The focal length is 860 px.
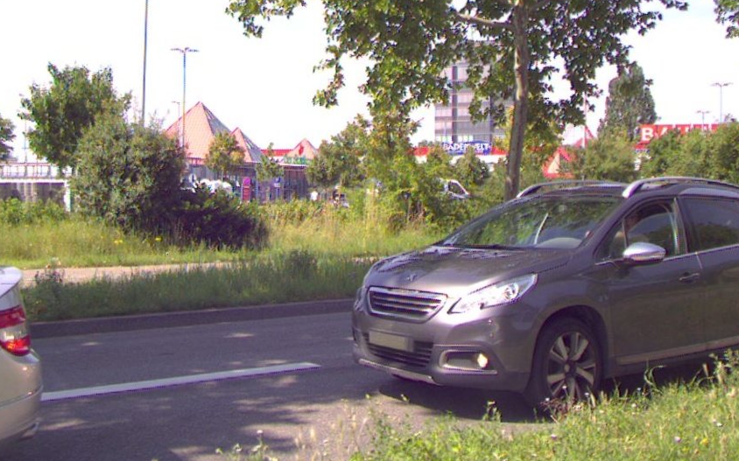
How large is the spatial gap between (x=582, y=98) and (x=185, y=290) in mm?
10473

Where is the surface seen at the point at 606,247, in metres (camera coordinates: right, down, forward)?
(1.61, 0.10, 6.27)

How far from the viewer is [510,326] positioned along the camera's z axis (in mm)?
5632

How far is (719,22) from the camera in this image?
27.2 metres

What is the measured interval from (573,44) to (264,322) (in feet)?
32.6

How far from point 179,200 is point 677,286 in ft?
50.3

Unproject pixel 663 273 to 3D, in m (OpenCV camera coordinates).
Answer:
(2.12, 0.29, 6.72)

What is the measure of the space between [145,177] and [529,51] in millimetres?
9024

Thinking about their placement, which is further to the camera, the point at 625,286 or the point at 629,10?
the point at 629,10

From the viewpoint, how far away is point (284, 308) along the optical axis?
11.0 m

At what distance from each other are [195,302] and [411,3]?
6065 millimetres

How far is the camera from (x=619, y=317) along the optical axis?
20.6ft

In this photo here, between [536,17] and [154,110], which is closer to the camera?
[536,17]

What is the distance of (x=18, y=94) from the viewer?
125ft

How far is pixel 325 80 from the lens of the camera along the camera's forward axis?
14660 mm

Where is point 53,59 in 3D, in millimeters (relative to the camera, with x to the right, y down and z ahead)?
(-15077, -7856, 39240)

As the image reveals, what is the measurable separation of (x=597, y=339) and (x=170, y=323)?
5281 mm

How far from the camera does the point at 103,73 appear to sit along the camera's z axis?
131 feet

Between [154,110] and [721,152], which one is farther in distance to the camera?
[721,152]

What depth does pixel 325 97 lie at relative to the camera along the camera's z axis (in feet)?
48.7

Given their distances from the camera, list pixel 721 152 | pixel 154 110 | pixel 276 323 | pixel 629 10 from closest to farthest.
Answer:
pixel 276 323 < pixel 629 10 < pixel 154 110 < pixel 721 152

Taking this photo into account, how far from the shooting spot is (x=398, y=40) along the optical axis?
1352 centimetres

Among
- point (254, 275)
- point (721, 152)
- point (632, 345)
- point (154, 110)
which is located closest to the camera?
point (632, 345)
